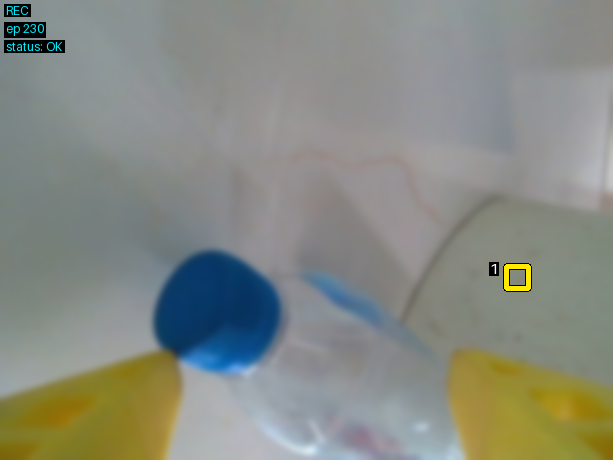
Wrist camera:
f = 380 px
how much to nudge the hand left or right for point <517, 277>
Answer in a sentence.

The lateral offset of point <517, 277> from the gripper fingertips is 11 cm right.

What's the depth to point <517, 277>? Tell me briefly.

The camera depth at point <517, 277> is 20 cm.

